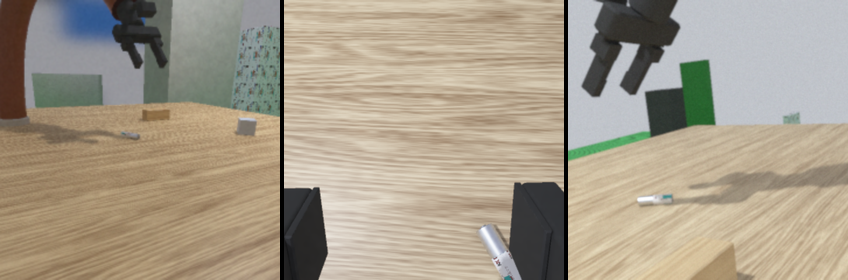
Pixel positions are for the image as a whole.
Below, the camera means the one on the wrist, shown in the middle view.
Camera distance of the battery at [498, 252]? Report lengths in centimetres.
24.8
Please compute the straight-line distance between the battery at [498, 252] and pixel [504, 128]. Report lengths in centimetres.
10.4
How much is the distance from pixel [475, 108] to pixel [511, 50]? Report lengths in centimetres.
6.9
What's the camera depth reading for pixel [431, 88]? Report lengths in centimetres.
31.2
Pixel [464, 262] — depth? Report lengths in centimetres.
26.0
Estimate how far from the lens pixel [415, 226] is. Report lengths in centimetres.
27.0
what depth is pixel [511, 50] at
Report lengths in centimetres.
32.2
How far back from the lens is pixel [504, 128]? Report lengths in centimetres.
29.5
